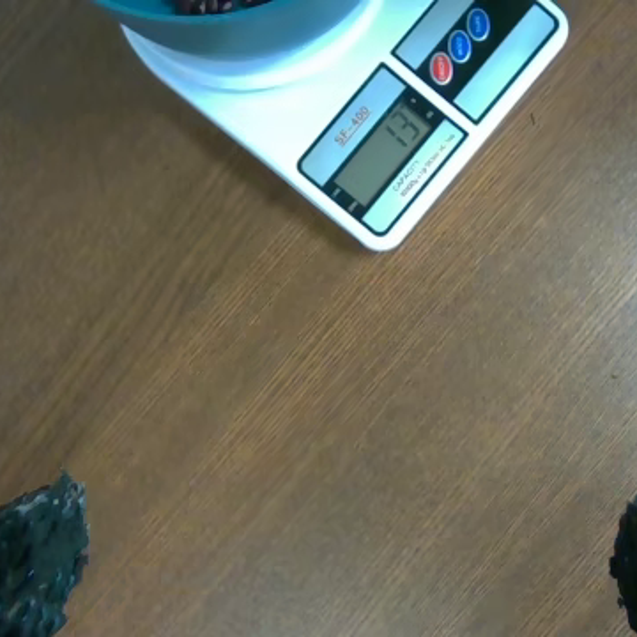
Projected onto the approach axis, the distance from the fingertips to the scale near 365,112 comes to 9.0 inches.
